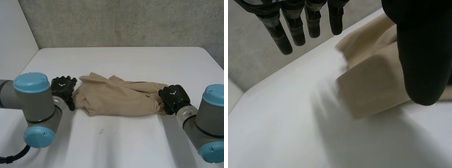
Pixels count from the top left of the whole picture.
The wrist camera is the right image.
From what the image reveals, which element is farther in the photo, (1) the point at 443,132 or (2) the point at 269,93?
(2) the point at 269,93

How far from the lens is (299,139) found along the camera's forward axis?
271 millimetres

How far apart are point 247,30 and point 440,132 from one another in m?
0.683

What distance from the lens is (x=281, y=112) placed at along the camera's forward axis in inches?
14.47

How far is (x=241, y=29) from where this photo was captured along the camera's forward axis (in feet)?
1.767

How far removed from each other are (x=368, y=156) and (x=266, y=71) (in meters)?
0.598

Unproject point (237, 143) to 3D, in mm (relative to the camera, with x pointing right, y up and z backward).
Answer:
(-260, -149, -344)

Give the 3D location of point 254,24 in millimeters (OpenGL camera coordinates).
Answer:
(-343, 243, -543)

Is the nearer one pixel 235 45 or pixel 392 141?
pixel 392 141

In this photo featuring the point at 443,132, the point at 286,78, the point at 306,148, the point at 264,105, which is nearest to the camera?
the point at 443,132

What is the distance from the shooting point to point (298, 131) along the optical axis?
0.950 ft

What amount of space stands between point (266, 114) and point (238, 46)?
0.359 metres

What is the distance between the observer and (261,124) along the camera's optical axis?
0.364 meters

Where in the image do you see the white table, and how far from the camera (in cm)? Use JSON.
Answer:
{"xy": [280, 122], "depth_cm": 33.7}

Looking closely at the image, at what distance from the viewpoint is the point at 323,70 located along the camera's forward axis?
447mm

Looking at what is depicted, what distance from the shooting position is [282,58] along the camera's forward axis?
625mm

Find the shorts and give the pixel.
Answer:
(375,88)

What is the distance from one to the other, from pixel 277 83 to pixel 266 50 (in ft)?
0.583

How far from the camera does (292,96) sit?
16.10 inches
